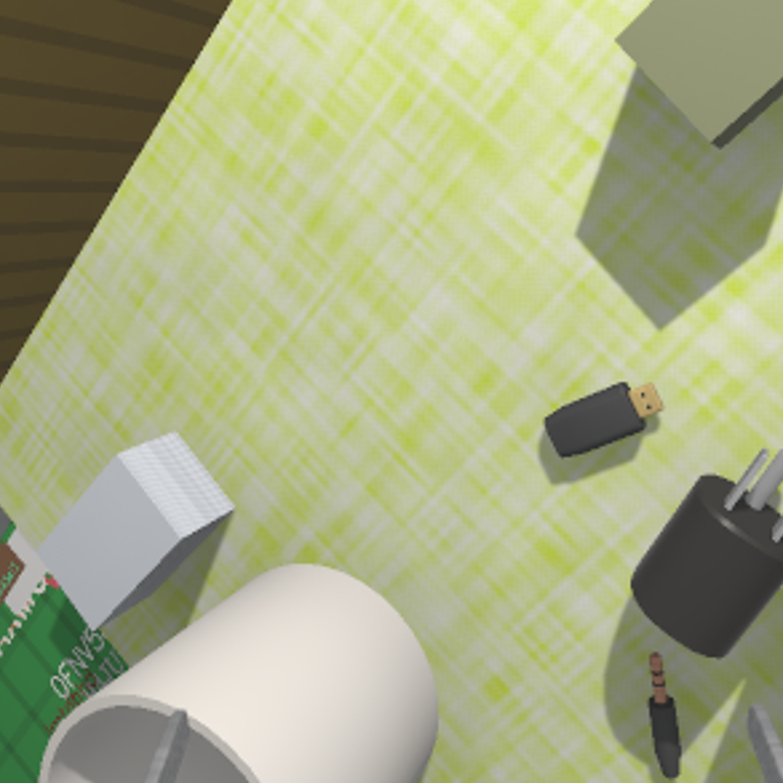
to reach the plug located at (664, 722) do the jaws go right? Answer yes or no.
Yes
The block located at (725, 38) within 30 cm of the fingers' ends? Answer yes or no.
Yes
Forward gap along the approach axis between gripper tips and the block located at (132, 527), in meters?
Around 0.12 m forward.
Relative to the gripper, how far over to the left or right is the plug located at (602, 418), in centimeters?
Approximately 4 cm right.
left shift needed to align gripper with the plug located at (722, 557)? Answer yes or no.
No
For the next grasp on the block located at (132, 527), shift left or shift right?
Left, as far as I can tell.
